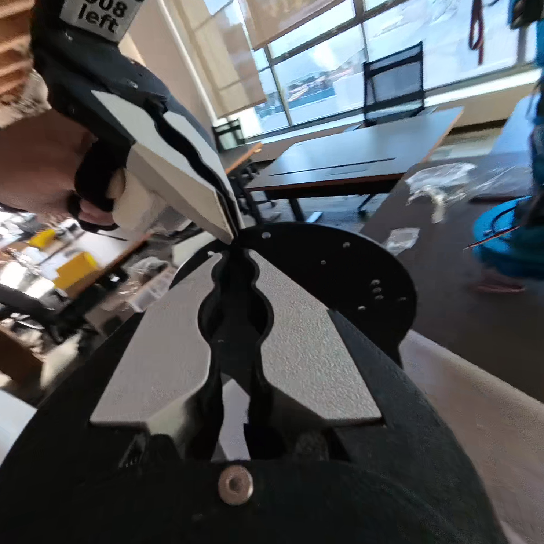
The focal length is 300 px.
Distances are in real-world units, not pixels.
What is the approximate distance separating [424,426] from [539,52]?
0.373 meters

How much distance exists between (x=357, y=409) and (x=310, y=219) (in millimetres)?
2842

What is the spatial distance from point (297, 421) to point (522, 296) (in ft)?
1.425

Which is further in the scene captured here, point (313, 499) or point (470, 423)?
point (470, 423)

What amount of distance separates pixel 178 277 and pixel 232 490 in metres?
0.129

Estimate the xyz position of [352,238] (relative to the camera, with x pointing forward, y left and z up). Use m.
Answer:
(0.153, -0.038, 0.016)

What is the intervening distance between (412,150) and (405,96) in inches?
37.41

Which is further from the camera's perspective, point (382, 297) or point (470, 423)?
point (470, 423)

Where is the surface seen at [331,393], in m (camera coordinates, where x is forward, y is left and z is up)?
(0.071, -0.014, -0.029)

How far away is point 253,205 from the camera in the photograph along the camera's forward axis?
290.9 centimetres

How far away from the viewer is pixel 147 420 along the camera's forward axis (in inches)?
2.38

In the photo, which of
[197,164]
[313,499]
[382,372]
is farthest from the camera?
[197,164]

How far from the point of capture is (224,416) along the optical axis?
0.397m

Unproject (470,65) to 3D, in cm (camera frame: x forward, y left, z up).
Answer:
(299.0, -178.3, 188.1)

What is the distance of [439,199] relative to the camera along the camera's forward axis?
562 millimetres

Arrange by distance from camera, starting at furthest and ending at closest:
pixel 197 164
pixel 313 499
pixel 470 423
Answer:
pixel 470 423, pixel 197 164, pixel 313 499

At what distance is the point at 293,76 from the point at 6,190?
14.641 ft

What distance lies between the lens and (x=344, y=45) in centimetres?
339.3

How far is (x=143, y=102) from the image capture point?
17.4 centimetres

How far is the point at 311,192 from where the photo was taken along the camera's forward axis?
77.66 inches

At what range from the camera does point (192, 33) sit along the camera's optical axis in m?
4.053

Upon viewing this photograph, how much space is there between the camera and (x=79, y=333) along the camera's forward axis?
2.814 m
